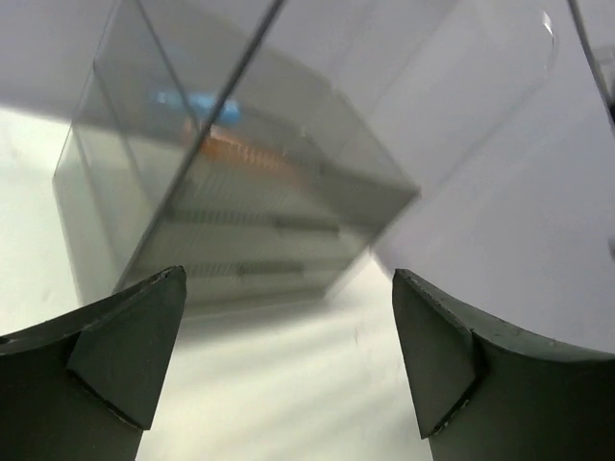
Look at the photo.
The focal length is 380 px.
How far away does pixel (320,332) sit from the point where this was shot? 37.3 centimetres
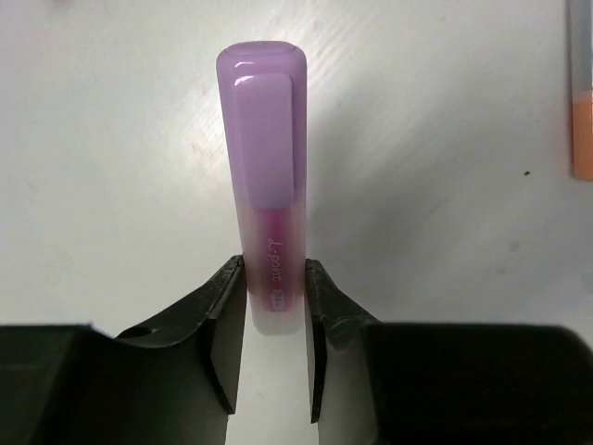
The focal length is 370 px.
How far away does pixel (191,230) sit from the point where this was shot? 22.4 centimetres
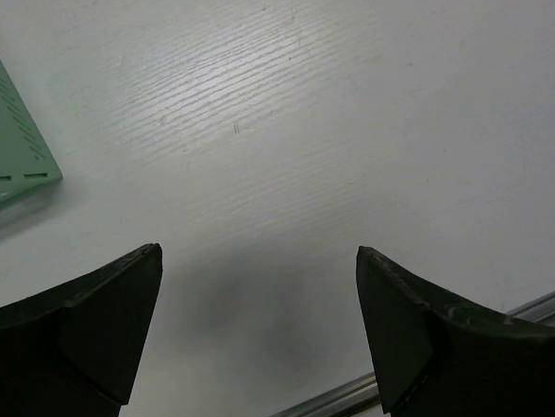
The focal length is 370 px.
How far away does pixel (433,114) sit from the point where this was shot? 25.5 centimetres
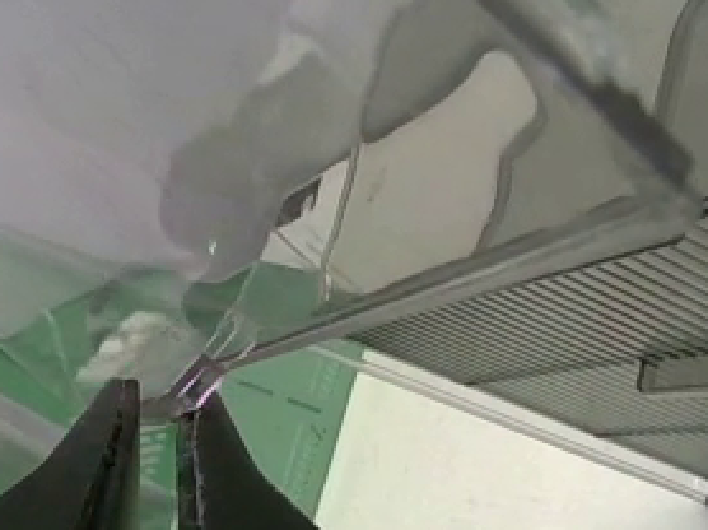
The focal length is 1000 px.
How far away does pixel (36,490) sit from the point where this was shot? 9.6 centimetres
